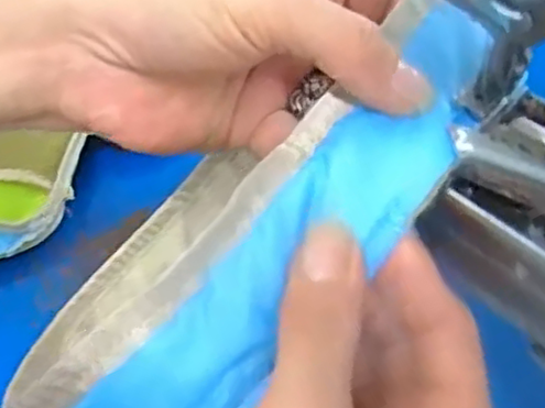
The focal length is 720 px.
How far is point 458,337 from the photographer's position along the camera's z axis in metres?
0.21

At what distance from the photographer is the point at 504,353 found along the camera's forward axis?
44.8 cm

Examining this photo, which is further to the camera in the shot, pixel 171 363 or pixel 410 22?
pixel 410 22

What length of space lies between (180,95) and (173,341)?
9.0 centimetres

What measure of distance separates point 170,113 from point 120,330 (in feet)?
0.27

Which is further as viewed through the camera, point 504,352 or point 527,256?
point 504,352

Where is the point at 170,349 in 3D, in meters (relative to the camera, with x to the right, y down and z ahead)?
(-0.027, 0.039, 0.195)

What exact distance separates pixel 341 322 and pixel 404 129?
0.228 feet

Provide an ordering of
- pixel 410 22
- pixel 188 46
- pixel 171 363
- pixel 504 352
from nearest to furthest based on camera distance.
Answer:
pixel 171 363 → pixel 188 46 → pixel 410 22 → pixel 504 352

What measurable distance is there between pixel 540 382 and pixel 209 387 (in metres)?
0.31

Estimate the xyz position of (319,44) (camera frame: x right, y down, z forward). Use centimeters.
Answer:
(1.4, -4.8, 21.8)

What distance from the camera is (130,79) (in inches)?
9.10

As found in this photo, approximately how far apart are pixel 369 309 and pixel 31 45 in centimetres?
13.4

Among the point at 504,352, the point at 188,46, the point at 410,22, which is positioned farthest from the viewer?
the point at 504,352

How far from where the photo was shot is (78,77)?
0.23 metres

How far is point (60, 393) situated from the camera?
0.20 metres

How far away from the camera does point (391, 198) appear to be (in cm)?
22.2

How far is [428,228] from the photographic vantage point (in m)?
0.25

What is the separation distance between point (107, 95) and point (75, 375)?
0.289 ft

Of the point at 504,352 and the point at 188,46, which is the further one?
the point at 504,352

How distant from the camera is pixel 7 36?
22.4cm

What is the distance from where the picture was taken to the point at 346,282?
208mm

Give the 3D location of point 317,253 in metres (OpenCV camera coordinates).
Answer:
(0.013, 0.015, 0.212)
